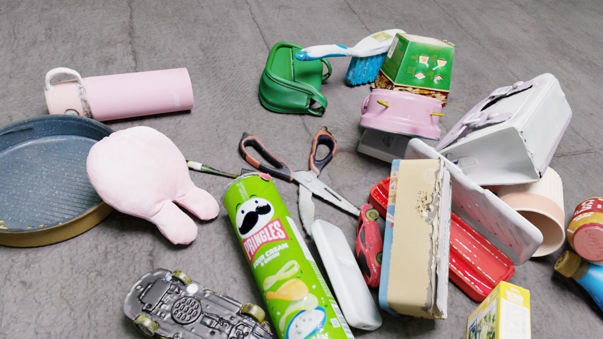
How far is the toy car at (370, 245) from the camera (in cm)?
52.6
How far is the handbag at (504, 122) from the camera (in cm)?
62.6
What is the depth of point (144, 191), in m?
0.49
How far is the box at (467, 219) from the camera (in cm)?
54.6
